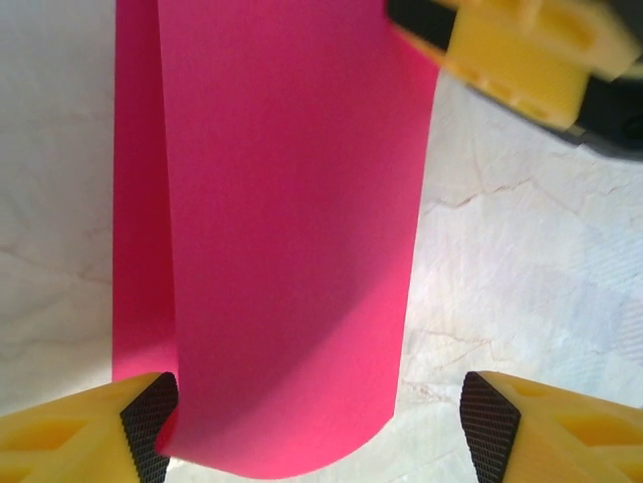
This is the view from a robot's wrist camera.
Question: Distance and direction, both horizontal and vertical, from the gripper's aim to the paper @ (295, 116) in mm?
Answer: 6 mm left and 56 mm up to line up with the paper @ (295, 116).

Question: Report the depth value at the paper @ (295, 116). In mm, please.
Answer: 107 mm from the camera.

